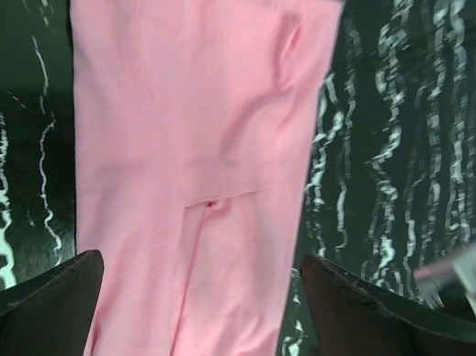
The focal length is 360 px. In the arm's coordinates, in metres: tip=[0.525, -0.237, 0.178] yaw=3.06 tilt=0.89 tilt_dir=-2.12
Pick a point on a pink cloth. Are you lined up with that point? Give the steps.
Pink cloth: at (198, 84)
Going straight down, the gripper lands at: (105, 222)
Offset right in the image ≈ 0.080 m
Offset up in the image ≈ 0.119 m
Image right, in the arm's axes = (cos(yaw), sin(yaw)) = (cos(3.06), sin(3.06)) = (-0.997, 0.082)
Image up, in the arm's axes = (-sin(yaw), cos(yaw)) = (-0.082, -0.997)
Move = offset right × image right + offset up × image up = 0.080 × (-0.997, 0.082) + 0.119 × (-0.082, -0.997) = (-0.090, -0.112) m
Target = tip + move = (0.525, -0.237) + (-0.090, -0.112) = (0.435, -0.349) m
Length of the move = √((-0.090)² + (-0.112)²) = 0.144 m
Lined up (within 0.02 m)? 0.144 ≥ 0.02, so no
